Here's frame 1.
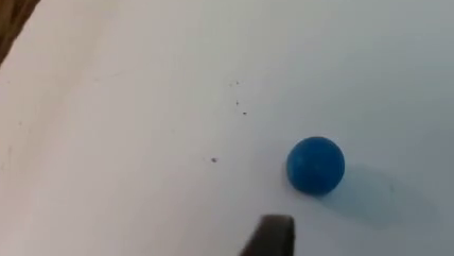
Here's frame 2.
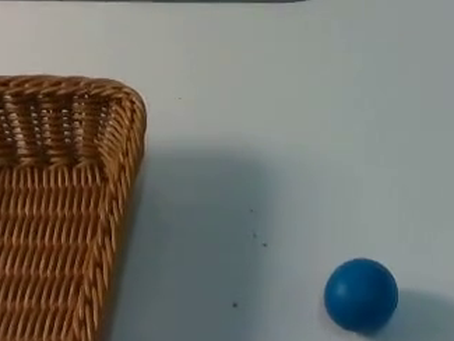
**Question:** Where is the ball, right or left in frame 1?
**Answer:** right

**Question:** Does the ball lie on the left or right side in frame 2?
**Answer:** right

